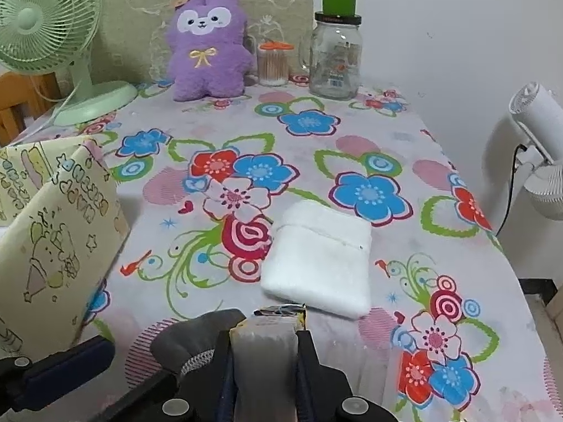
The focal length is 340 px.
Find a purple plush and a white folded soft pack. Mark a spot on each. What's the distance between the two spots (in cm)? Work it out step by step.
Purple plush: at (206, 43), depth: about 46.1 cm
White folded soft pack: at (320, 264), depth: about 22.2 cm
Offset in the image plane: about 36.5 cm
Depth offset = 46.1 - 22.2 = 23.9 cm
Straight-line distance = sqrt(offset in the image plane^2 + depth offset^2) = sqrt(36.5^2 + 23.9^2) = 43.6 cm
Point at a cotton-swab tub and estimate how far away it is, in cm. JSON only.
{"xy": [273, 66], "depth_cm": 52.2}
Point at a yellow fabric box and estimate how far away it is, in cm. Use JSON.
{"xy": [43, 253], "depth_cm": 17.2}
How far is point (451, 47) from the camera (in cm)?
51.6
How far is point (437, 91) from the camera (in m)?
0.590
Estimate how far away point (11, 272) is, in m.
0.144
